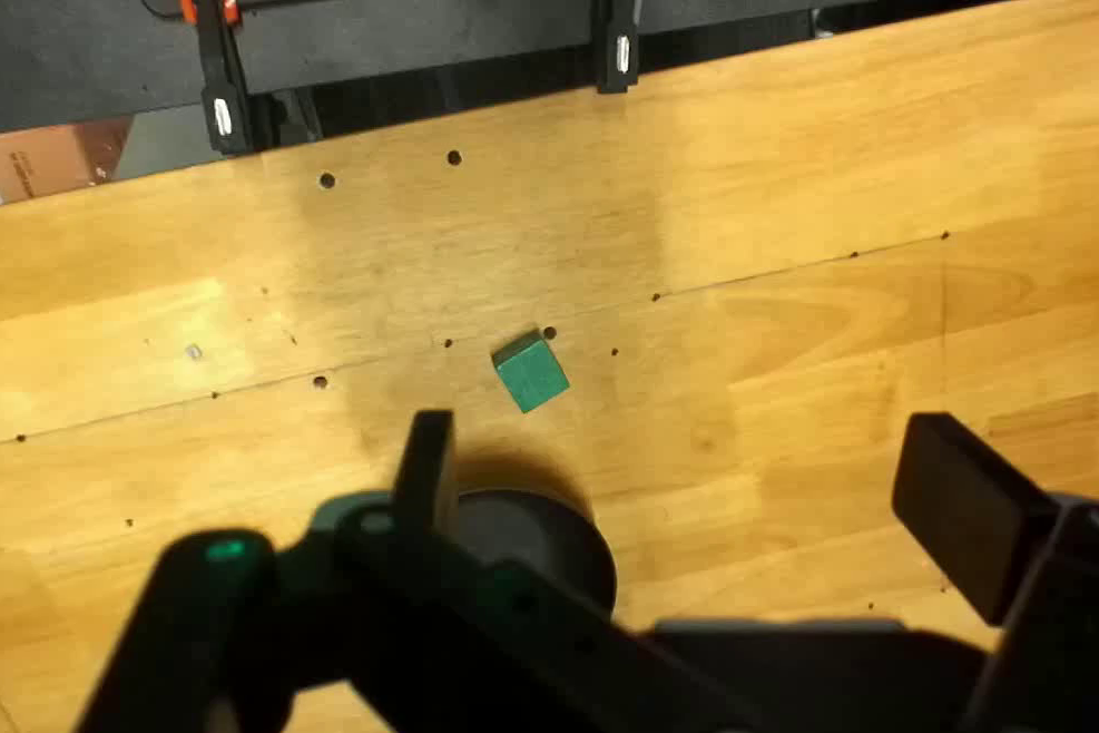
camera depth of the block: 54.1cm
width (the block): 3.8cm
